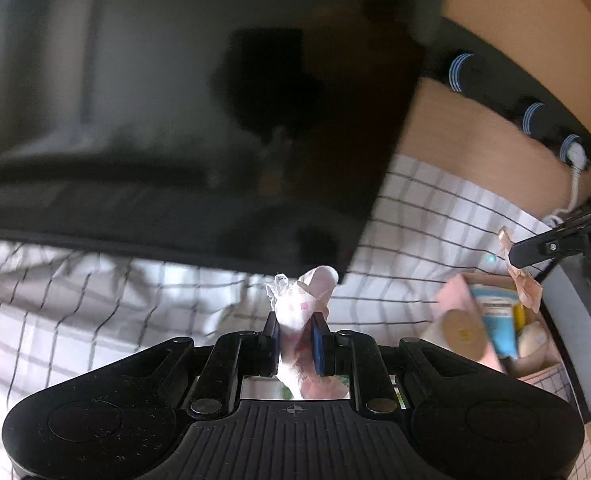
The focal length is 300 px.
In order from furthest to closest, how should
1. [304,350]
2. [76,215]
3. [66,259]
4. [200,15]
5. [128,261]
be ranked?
[128,261] → [66,259] → [76,215] → [200,15] → [304,350]

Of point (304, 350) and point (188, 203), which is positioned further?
point (188, 203)

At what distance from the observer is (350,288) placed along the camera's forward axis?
0.420m

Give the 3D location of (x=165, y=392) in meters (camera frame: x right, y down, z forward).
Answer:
(-0.033, 0.039, 0.064)

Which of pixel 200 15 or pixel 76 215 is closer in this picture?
pixel 200 15

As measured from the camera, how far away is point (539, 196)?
44.3 centimetres

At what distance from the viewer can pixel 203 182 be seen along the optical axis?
0.245 metres

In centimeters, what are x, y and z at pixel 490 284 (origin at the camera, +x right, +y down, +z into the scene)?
(33.4, 7.4, 42.2)

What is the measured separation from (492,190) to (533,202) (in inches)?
4.92

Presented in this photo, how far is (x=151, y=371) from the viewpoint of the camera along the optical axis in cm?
7.1

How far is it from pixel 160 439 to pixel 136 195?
241mm

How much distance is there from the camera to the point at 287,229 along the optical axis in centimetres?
29.0

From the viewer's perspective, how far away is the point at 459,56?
27.1cm

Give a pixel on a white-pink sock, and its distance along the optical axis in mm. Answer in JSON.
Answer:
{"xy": [306, 298], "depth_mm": 137}

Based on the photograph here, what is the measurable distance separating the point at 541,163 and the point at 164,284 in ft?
2.167

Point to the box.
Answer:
(531, 377)

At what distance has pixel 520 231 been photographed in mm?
482

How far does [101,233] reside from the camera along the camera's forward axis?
0.850 ft

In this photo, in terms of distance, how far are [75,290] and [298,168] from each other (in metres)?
0.313
